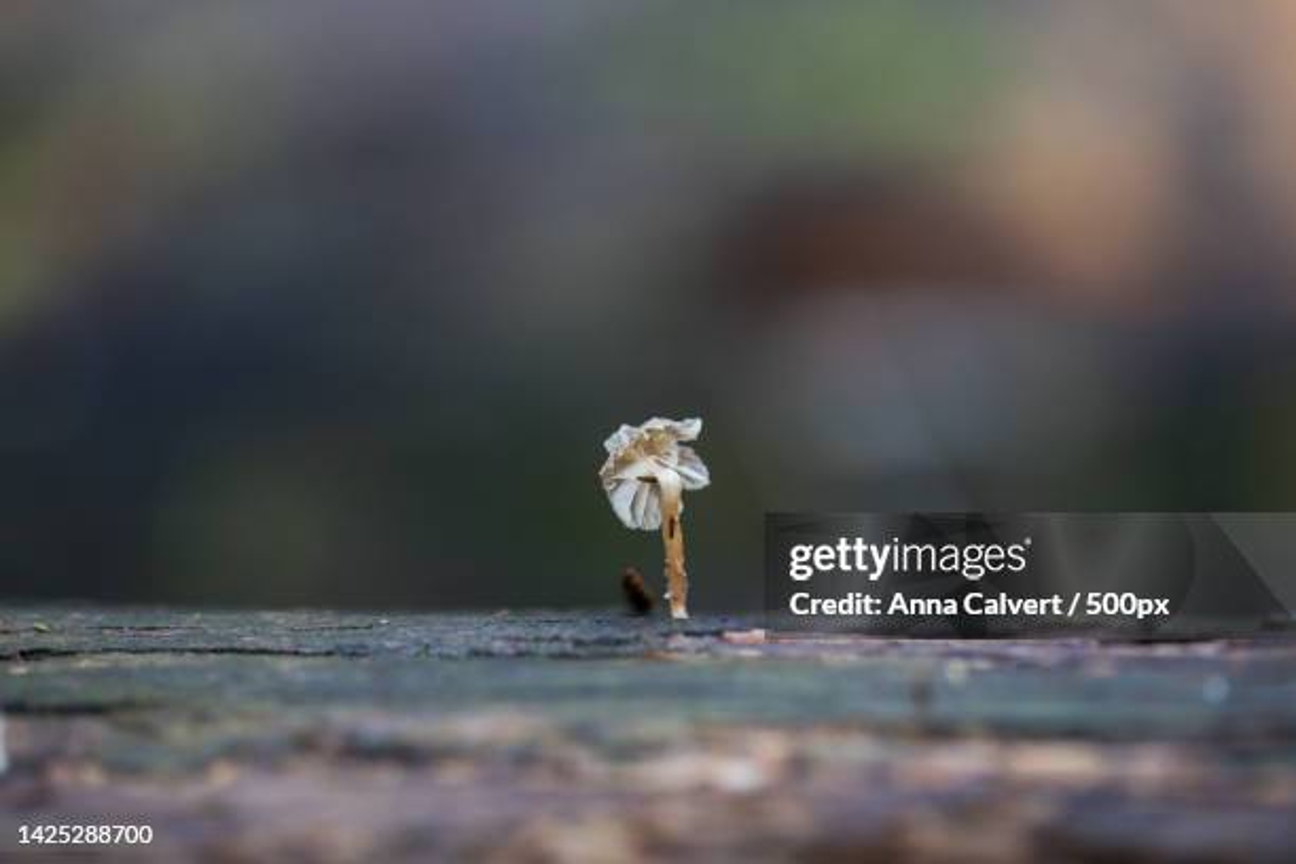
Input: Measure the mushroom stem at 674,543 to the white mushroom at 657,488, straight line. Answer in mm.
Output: 8 mm.
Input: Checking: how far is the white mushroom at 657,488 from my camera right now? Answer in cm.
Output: 28.2 cm.
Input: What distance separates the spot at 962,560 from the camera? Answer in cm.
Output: 23.9 cm.
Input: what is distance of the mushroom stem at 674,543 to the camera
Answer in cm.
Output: 27.7 cm.
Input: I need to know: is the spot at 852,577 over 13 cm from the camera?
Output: Yep.
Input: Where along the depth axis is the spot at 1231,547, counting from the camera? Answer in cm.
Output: 24.9 cm.
